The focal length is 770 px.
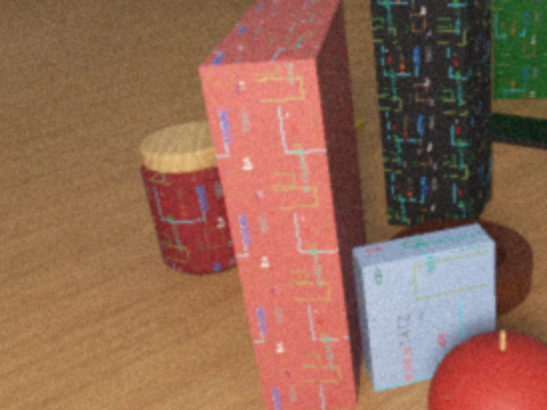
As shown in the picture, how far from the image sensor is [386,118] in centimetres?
62.0

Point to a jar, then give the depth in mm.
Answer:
(187, 200), 597 mm

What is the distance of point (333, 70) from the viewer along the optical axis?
43.2 centimetres

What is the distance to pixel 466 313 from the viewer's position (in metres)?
0.451

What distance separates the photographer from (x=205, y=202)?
599 millimetres

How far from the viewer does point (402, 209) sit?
65.1 centimetres

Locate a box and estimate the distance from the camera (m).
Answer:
[293, 194], 0.398 m

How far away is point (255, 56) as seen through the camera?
381 millimetres
